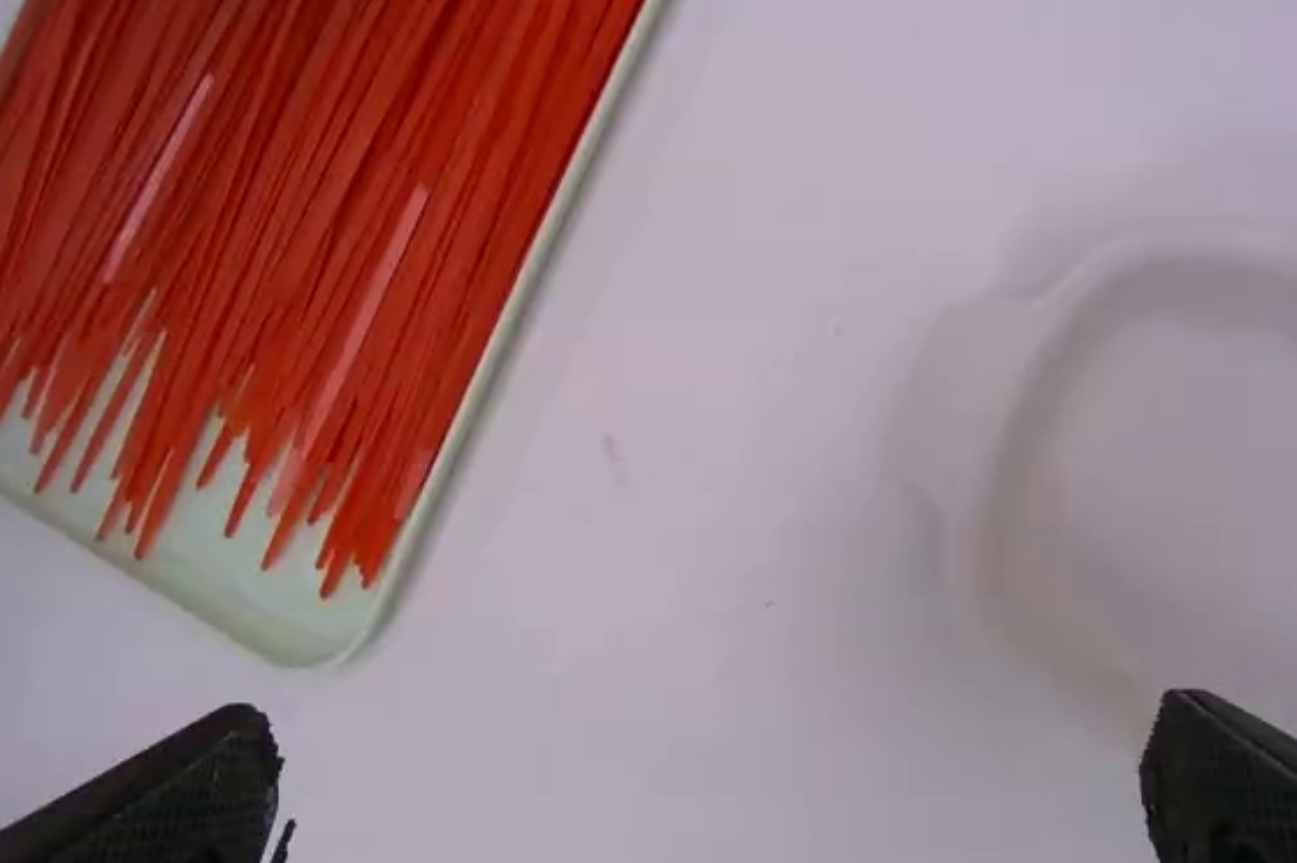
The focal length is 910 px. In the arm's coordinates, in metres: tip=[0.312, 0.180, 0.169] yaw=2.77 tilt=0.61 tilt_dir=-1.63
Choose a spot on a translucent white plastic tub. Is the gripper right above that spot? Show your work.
Translucent white plastic tub: pixel (1216, 453)
Spot straight below the gripper: (854, 603)
Offset right in the picture ≈ 0.110 m
Offset up in the picture ≈ 0.044 m
Picture right, in the arm's axes = (cos(yaw), sin(yaw)) = (cos(2.77), sin(2.77)) = (-0.932, 0.363)
Picture up, in the arm's axes = (-sin(yaw), cos(yaw)) = (-0.363, -0.932)
Move = offset right · picture right + offset up · picture up = 0.110 · (-0.932, 0.363) + 0.044 · (-0.363, -0.932) = (-0.118, -0.001) m
Target = tip + move = (0.312, 0.180) + (-0.118, -0.001) = (0.194, 0.179) m
Length of the move = √((-0.118)² + (-0.001)²) = 0.118 m
Lined up (within 0.02 m)? 0.118 ≥ 0.02, so no
